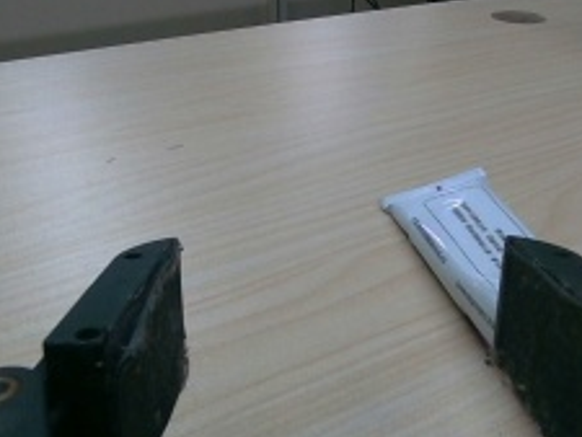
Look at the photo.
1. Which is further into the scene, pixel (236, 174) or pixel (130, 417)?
Pixel (236, 174).
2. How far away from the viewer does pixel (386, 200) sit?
23.7 cm.
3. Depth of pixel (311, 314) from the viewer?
18.8 cm.
